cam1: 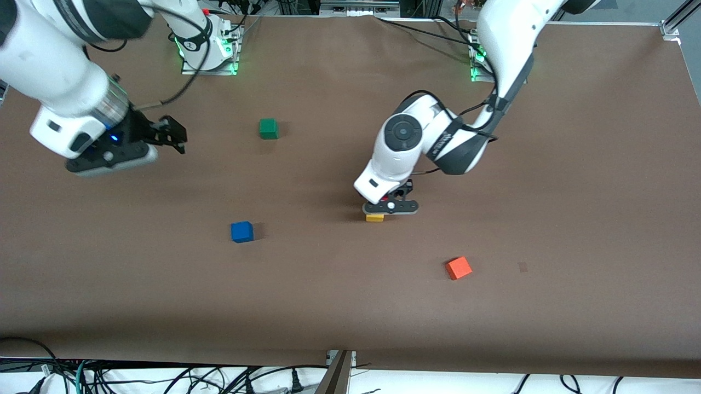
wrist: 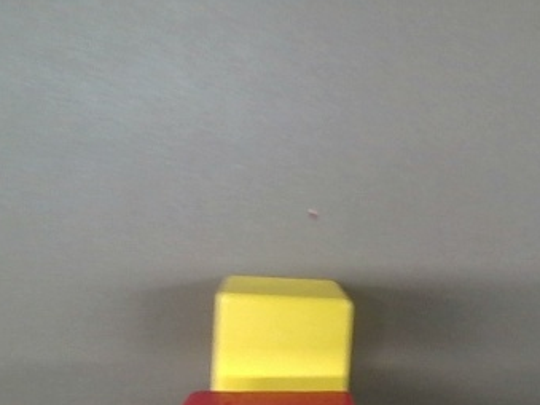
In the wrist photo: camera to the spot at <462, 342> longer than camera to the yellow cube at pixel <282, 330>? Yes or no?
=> Yes
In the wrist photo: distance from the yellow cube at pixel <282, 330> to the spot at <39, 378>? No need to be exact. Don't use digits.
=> Twelve centimetres
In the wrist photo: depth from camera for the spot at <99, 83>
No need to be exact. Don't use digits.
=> Twenty-seven centimetres
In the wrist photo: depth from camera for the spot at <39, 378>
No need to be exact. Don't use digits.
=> Twenty-eight centimetres
